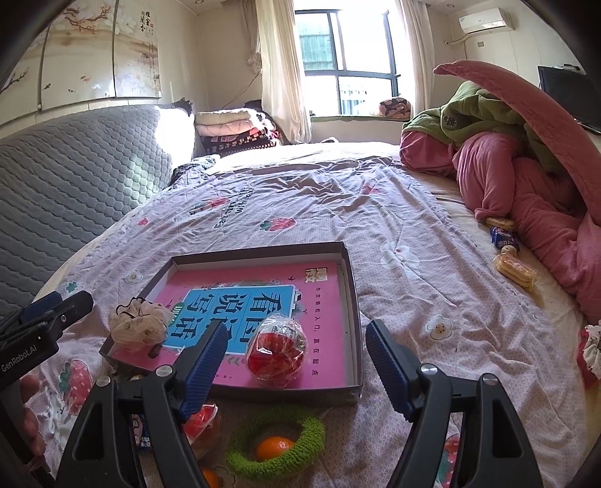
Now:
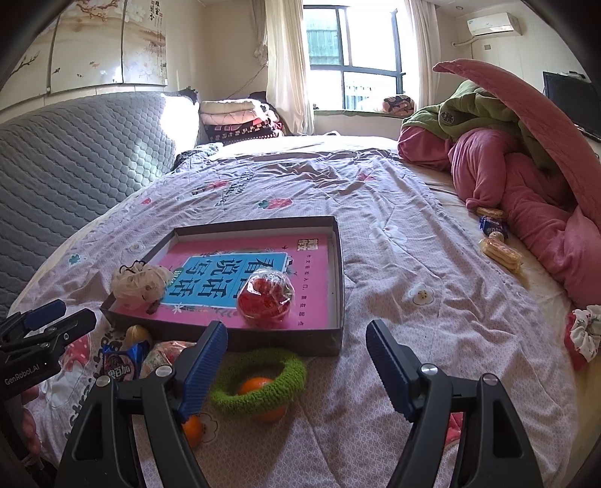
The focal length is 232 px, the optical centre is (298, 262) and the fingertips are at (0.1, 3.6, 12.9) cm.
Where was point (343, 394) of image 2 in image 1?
[364, 449]
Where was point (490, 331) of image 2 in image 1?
[507, 362]
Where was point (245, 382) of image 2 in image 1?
[262, 442]
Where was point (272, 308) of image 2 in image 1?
[285, 367]
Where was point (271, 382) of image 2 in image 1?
[289, 446]
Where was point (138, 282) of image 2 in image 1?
[136, 326]
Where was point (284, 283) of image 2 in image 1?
[296, 336]
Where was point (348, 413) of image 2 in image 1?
[369, 467]
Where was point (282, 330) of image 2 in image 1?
[297, 389]
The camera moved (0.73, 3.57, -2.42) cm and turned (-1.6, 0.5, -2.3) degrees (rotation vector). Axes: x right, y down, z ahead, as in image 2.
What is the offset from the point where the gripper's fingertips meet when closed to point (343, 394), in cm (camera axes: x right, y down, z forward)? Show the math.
In image 1: (364, 449)
Lens distortion: too large to triangulate
Depth ~ 15.5 cm
Right of the camera ~ 3.5 cm
Down from the camera ~ 10.2 cm
Offset = (right, down, depth) - fingertips = (3.5, 10.2, 15.5) - (0.1, 3.6, 12.9) = (3.4, 6.6, 2.6) cm
Between the fingers? no
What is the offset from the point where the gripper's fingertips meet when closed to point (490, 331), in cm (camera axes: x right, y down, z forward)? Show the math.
In image 1: (507, 362)
Lens distortion: too large to triangulate
Depth ~ 17.9 cm
Right of the camera ~ 21.0 cm
Down from the camera ~ 7.5 cm
Offset = (right, down, depth) - fingertips = (21.0, 7.5, 17.9) - (0.1, 3.6, 12.9) = (20.9, 3.9, 5.0) cm
Between the fingers? no
